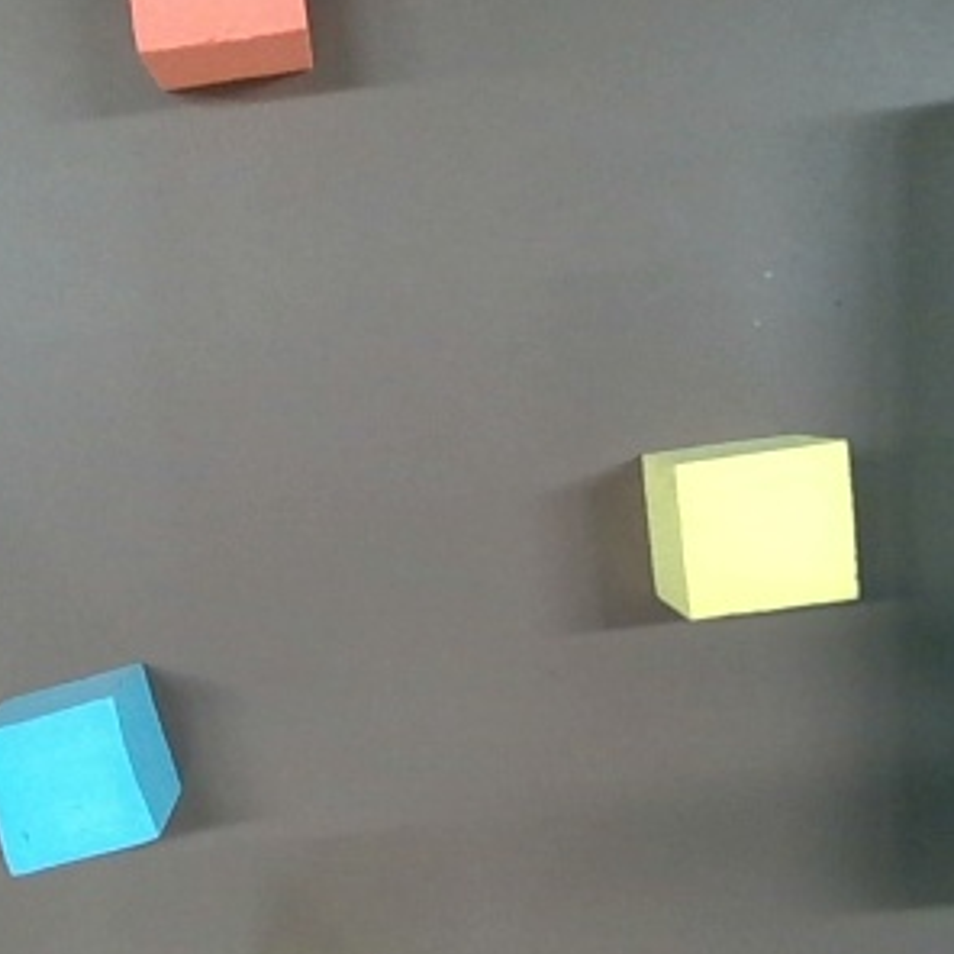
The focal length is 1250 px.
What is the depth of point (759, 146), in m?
0.491
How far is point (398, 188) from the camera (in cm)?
49.5
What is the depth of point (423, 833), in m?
0.548
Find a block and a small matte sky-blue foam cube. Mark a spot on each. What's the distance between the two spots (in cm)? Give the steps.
Block: pixel (755, 533), depth ≈ 45.9 cm
Small matte sky-blue foam cube: pixel (75, 759), depth ≈ 47.8 cm
Offset in the image plane ≈ 26.8 cm
Depth offset = 47.8 - 45.9 = 1.9 cm
Distance = sqrt(offset in the image plane^2 + depth offset^2) = sqrt(26.8^2 + 1.9^2) = 26.9 cm
